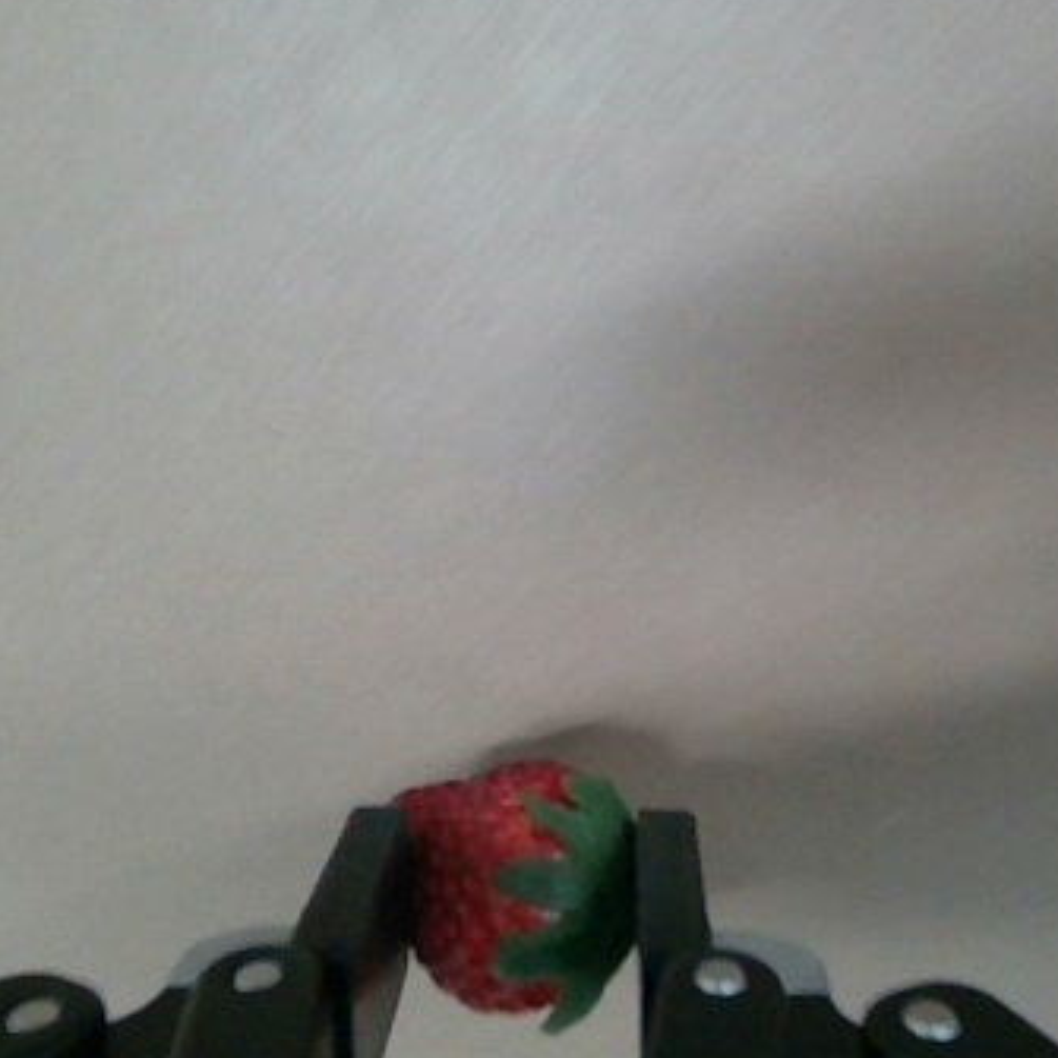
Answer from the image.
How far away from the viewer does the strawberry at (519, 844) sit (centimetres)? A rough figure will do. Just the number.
14
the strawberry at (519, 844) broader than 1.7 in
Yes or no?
No.
